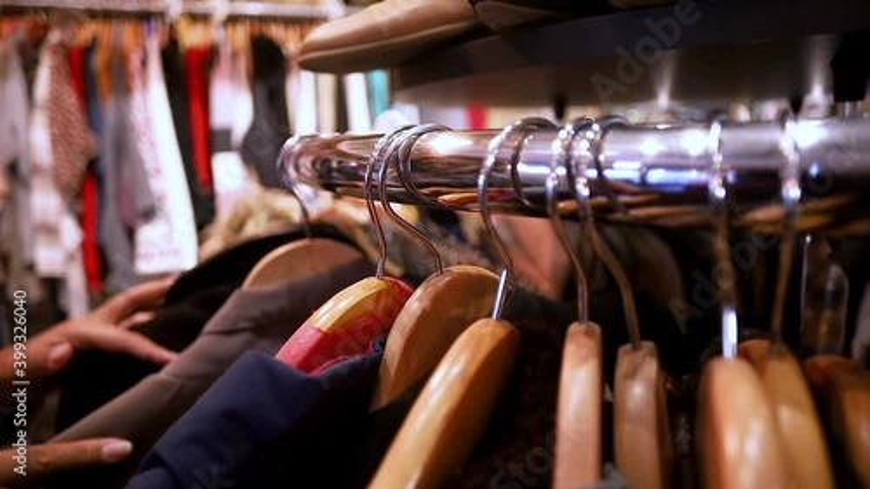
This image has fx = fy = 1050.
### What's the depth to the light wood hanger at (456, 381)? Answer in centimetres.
52.2cm

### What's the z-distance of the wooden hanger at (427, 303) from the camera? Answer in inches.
23.4in

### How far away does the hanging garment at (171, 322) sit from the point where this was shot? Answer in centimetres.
83.7cm

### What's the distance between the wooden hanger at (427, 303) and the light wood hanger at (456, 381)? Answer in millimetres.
83mm

